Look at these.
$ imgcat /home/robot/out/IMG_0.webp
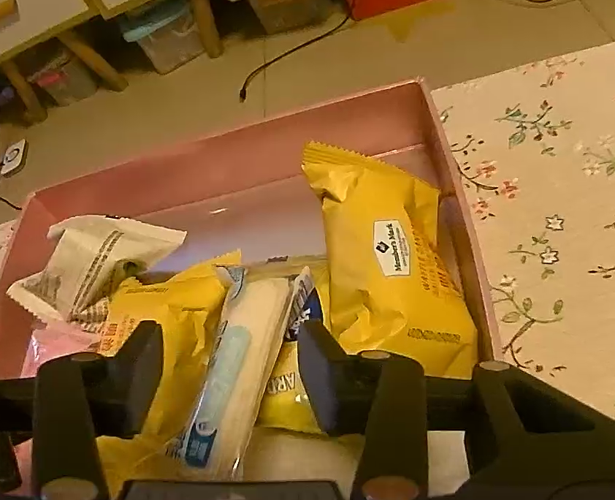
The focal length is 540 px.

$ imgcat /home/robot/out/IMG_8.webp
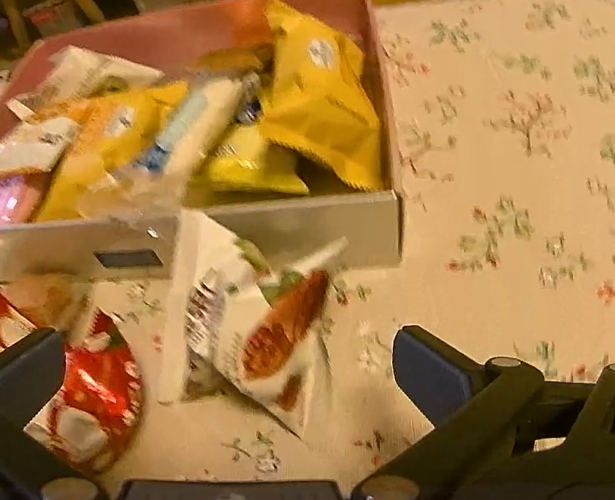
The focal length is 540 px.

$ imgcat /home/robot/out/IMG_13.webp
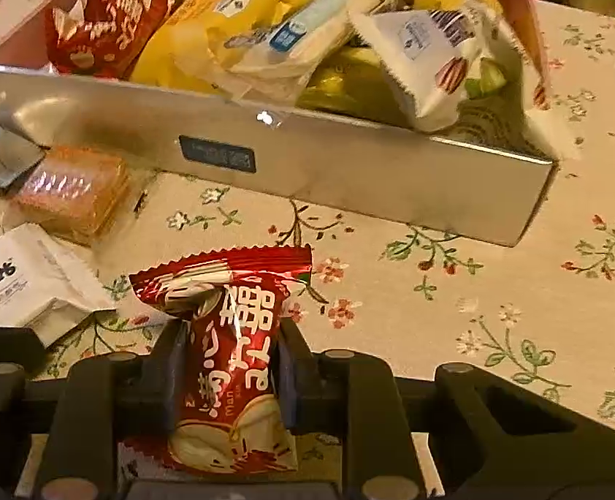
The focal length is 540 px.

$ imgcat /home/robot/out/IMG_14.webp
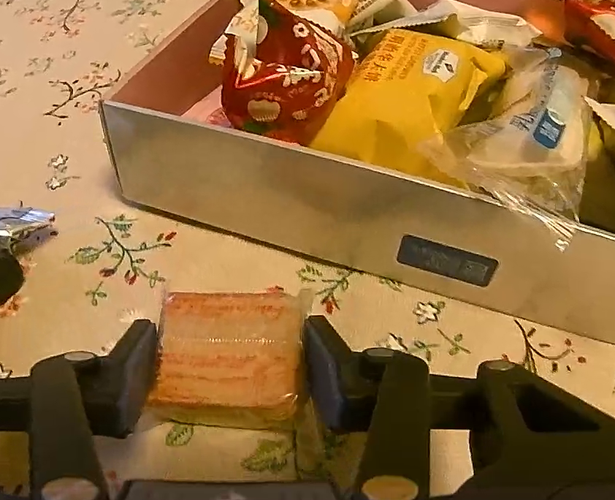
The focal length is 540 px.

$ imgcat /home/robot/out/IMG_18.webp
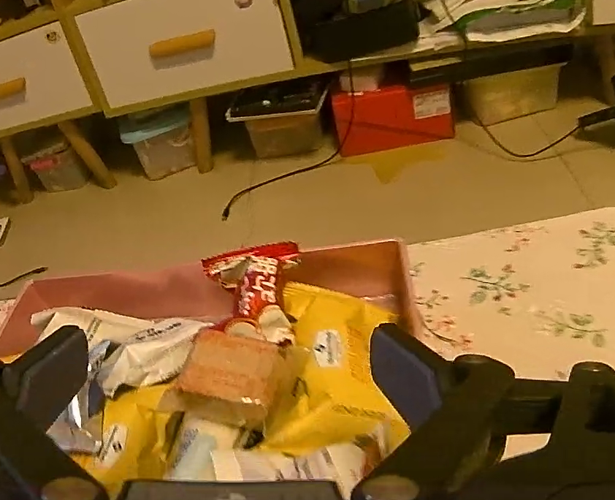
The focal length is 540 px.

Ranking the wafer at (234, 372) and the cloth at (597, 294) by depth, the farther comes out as the cloth.
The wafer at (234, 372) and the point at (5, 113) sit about 100.0 cm from each other.
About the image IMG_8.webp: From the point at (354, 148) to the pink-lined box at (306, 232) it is 5.6 cm.
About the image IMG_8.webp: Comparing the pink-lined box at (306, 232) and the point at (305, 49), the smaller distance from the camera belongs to the pink-lined box at (306, 232).
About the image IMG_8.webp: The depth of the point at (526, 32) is 34.2 cm.
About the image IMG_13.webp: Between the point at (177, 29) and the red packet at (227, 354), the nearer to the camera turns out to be the red packet at (227, 354).
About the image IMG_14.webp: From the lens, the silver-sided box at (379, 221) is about 16.7 cm away.
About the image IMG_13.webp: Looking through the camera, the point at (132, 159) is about 22.6 cm away.
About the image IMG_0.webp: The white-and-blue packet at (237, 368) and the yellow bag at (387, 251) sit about 6.8 cm from each other.
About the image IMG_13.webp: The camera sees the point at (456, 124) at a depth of 18.3 cm.
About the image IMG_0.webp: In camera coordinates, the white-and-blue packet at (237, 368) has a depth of 18.9 cm.
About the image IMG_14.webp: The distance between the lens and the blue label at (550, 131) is 15.4 cm.
